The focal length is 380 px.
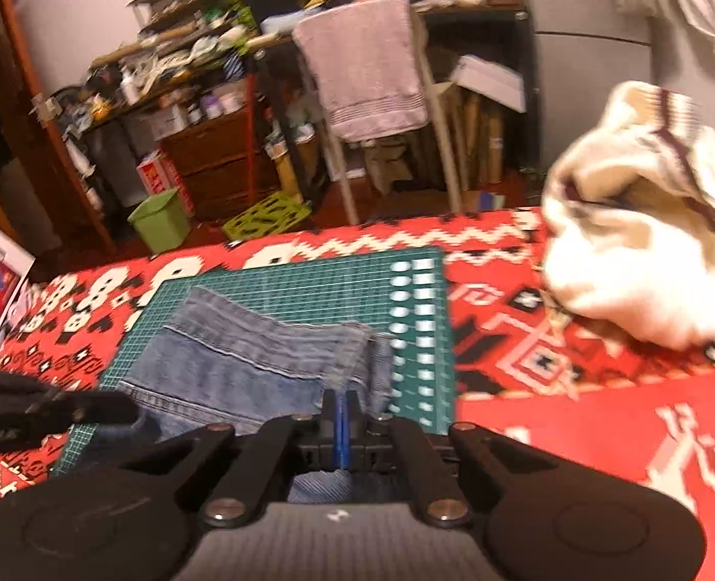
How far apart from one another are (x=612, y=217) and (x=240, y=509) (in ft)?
0.856

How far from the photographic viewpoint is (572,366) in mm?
202

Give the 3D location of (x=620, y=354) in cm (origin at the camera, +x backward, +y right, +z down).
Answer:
(-19.7, 16.9, 3.9)

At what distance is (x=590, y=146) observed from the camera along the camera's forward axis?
0.229 m

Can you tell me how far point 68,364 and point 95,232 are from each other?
1.909m

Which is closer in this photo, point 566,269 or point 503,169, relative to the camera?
point 566,269

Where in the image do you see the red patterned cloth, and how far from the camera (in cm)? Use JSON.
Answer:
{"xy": [580, 430], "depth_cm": 17.0}

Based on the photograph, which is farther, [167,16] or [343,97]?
[167,16]

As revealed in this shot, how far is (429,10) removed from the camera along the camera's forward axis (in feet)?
3.363

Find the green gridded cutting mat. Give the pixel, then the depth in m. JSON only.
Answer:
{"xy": [301, 287], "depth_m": 0.321}

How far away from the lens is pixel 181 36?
135.4 cm

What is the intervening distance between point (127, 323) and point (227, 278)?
12.2 centimetres

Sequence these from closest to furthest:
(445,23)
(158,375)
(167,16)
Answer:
(158,375) → (445,23) → (167,16)

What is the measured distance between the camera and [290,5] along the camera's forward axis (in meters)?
1.089

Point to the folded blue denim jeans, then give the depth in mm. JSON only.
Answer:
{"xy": [260, 364], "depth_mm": 222}

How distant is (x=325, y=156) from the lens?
172.4 centimetres

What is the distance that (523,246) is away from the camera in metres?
0.302

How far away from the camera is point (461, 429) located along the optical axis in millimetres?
88

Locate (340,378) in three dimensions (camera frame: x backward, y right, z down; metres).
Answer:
(-0.199, -0.009, 0.047)

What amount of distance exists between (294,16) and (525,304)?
130.0 centimetres
